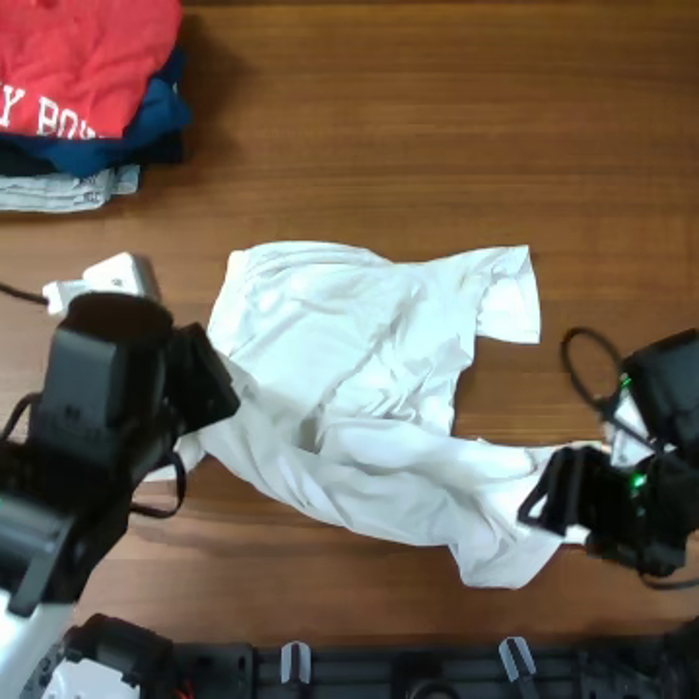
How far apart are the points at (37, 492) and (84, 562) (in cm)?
4.3
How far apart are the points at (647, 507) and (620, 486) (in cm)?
3.1
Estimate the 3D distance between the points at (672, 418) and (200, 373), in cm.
31.6
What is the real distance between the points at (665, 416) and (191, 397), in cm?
31.8
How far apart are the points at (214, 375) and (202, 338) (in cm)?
2.6
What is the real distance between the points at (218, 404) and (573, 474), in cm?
27.3
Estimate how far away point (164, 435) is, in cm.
55.8
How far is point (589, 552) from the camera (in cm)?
75.0
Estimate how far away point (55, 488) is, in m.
0.452
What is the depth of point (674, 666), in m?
0.701
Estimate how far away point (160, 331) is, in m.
0.491
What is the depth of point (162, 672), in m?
0.695
